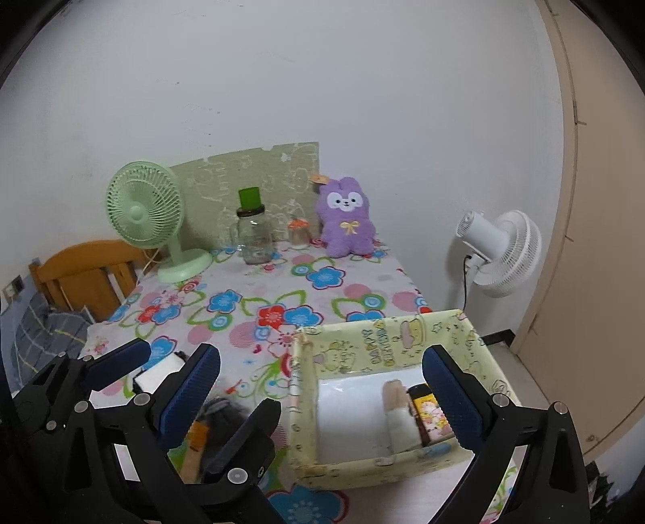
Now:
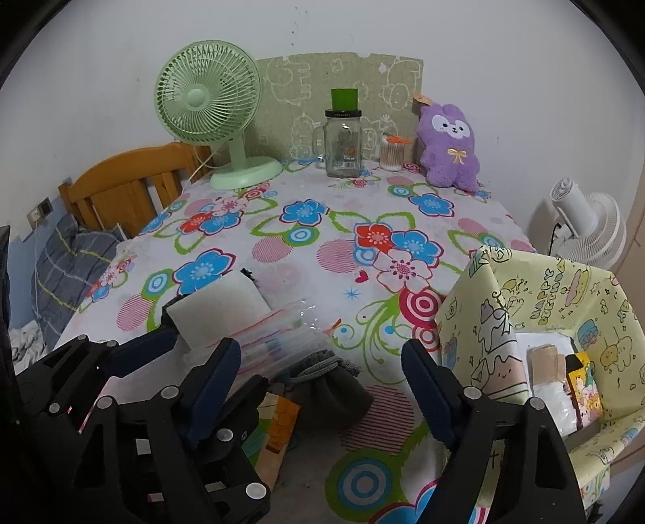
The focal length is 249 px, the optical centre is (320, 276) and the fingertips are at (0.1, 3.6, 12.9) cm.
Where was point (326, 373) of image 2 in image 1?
[220, 409]
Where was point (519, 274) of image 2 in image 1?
[337, 338]
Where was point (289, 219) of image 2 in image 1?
[213, 309]
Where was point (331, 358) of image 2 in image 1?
[223, 401]
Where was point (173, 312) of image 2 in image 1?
[139, 381]
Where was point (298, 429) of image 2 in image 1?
[211, 442]
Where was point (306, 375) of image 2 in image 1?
[210, 410]
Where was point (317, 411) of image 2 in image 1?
[217, 430]
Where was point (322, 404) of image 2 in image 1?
[219, 427]
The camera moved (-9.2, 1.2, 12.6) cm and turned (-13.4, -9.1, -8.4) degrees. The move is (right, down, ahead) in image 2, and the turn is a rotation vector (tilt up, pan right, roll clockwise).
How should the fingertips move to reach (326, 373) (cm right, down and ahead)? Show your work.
In image 1: (220, 409)
Lens distortion: too large to triangulate
Depth by eye ≈ 15.4 cm
Right of the camera ≈ 0.4 cm
Down from the camera ≈ 6.3 cm
Offset = (right, down, depth) − fingertips = (0.4, 6.3, 15.4) − (0.1, 3.6, 12.9) = (0.3, 2.7, 2.5) cm
Between the fingers? no
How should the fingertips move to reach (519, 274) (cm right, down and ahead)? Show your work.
In image 1: (337, 338)
Lens distortion: too large to triangulate
Depth by eye ≈ 14.0 cm
Right of the camera ≈ 14.6 cm
Down from the camera ≈ -0.1 cm
Offset = (right, down, depth) − fingertips = (14.6, -0.1, 14.0) − (0.1, 3.6, 12.9) = (14.5, -3.7, 1.1) cm
Between the fingers? no
